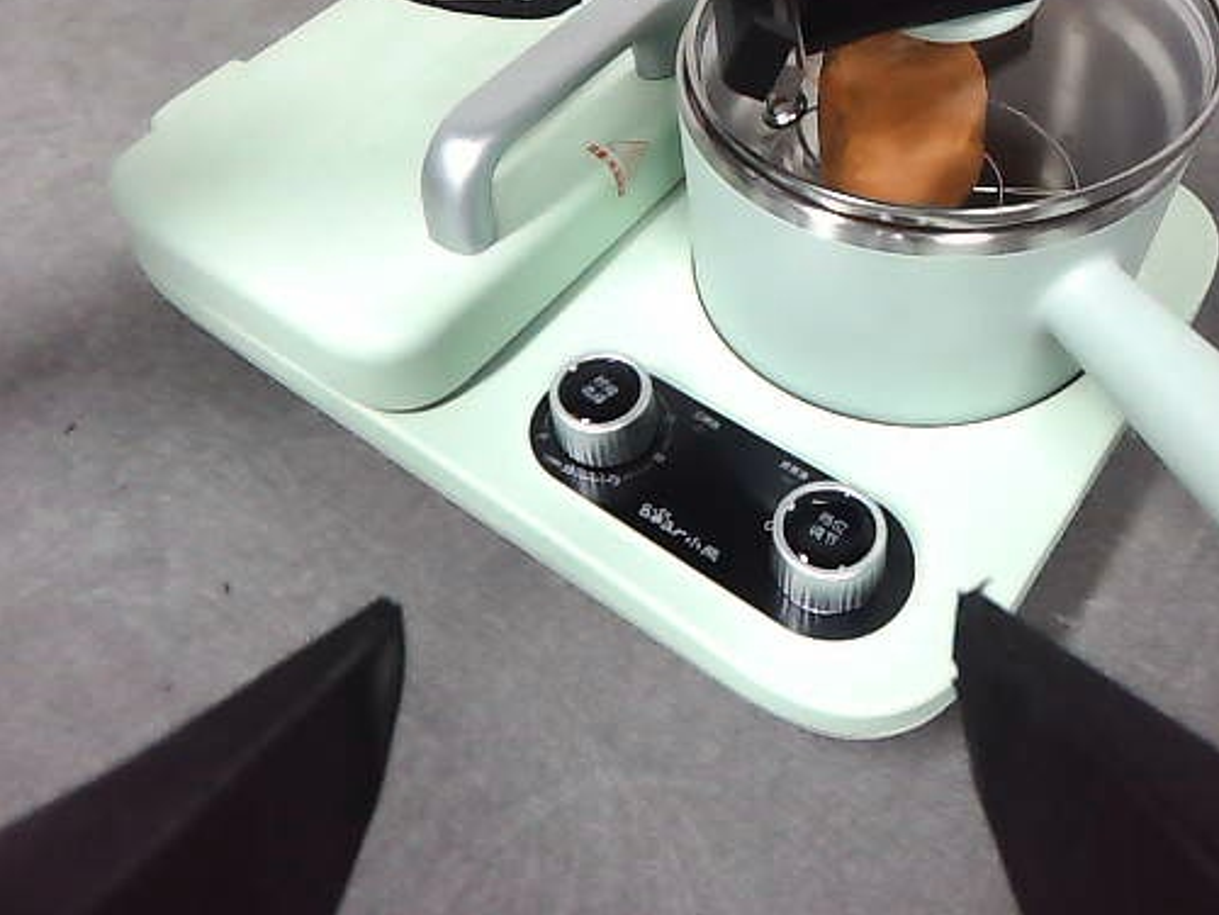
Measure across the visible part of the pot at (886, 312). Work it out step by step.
Physical size: about 14.4 cm
Opposite edges: (713, 321), (1164, 212)
Size in the image = sqrt((1164 - 713)^2 + (321 - 212)^2) = 464 px
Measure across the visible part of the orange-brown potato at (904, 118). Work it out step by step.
Physical size: about 5.1 cm
Opposite edges: (819, 112), (984, 124)
Size in the image = sqrt((984 - 819)^2 + (124 - 112)^2) = 165 px
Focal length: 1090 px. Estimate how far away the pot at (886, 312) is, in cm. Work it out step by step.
Distance = focal length * physical size / size in the image = 1090 * 14.4 / 464 = 33.8 cm
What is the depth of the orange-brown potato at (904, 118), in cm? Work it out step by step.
Distance = focal length * physical size / size in the image = 1090 * 5.1 / 165 = 33.7 cm
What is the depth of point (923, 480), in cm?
34.5
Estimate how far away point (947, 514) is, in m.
0.337
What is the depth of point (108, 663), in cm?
37.9
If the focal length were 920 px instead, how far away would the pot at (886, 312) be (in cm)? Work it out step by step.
Distance = focal length * physical size / size in the image = 920 * 14.4 / 464 = 28.6 cm
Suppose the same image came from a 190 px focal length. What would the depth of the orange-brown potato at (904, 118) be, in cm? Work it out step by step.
Distance = focal length * physical size / size in the image = 190 * 5.1 / 165 = 5.9 cm
